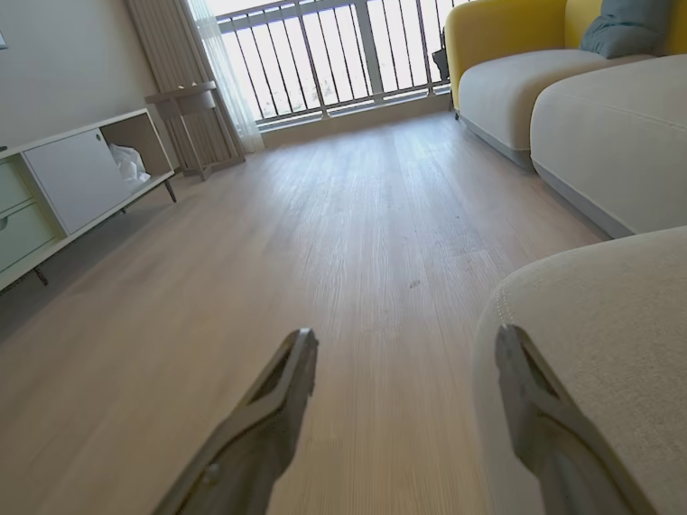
In camera coordinates, the balcony railing seen at (330, 53) has a depth of 10 feet.
Of the surface at (618, 52) and the seat seen at (682, 351), the camera is farther from the surface at (618, 52).
Looking at the surface at (360, 235) and the surface at (362, 272), the camera sits closer to the surface at (362, 272).
In camera coordinates, the surface at (358, 274) has a depth of 4 feet.
The surface at (440, 116) appears at a camera distance of 10 feet.
